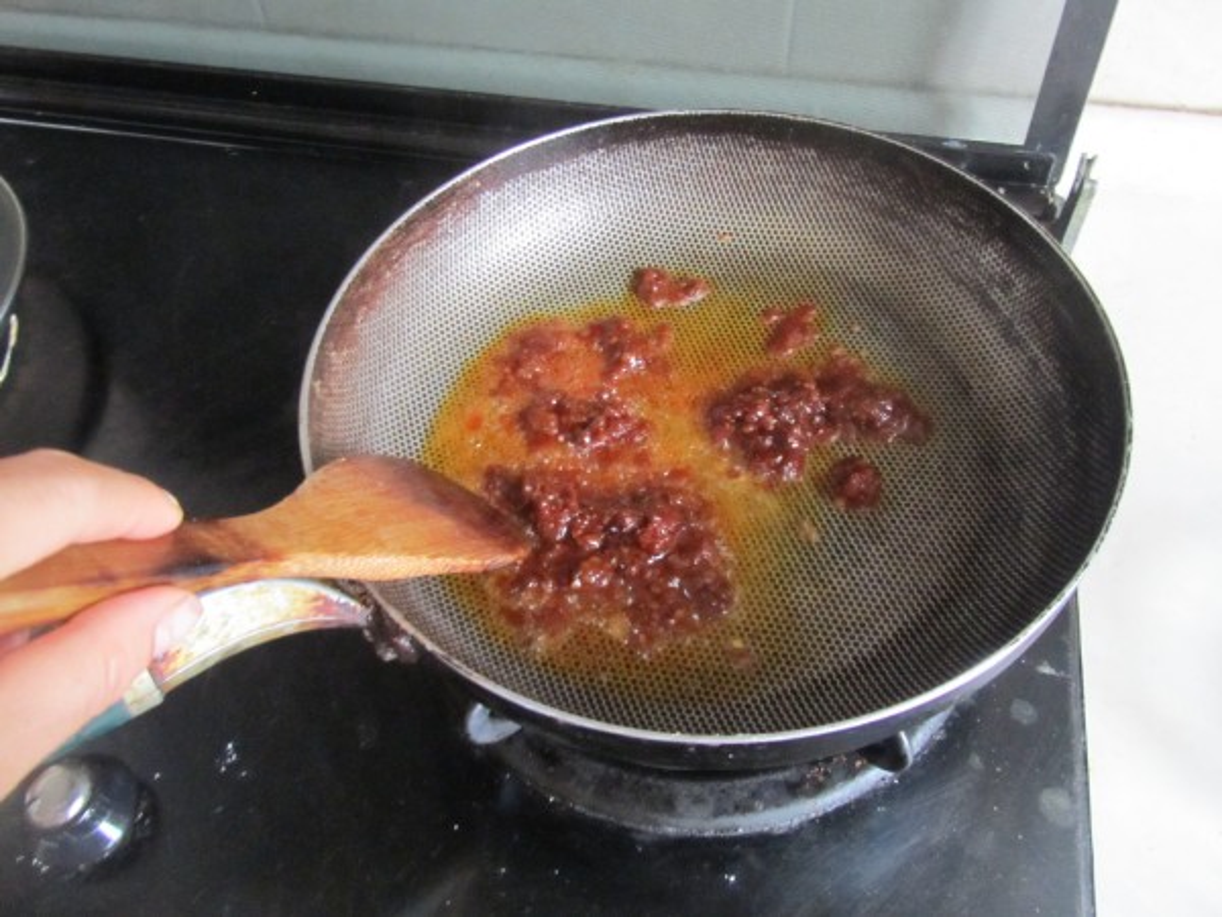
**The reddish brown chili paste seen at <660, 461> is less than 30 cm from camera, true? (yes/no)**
no

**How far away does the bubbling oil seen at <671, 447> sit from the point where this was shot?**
66.5 cm

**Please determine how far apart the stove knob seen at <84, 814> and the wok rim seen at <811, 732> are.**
25.9 cm

